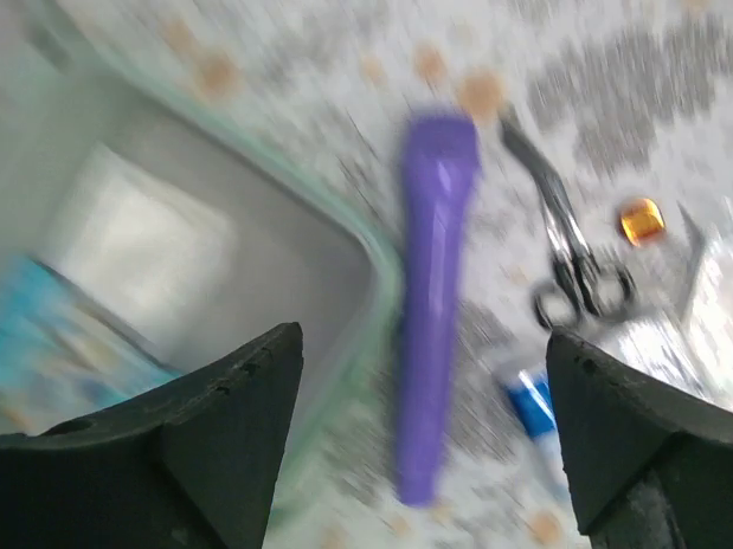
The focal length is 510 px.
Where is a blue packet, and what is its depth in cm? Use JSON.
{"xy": [53, 360], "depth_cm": 32.0}
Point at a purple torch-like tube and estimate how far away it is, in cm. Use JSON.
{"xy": [441, 147], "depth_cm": 28.5}
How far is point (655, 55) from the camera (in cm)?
31.4
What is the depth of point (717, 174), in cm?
31.1
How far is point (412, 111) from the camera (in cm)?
32.9
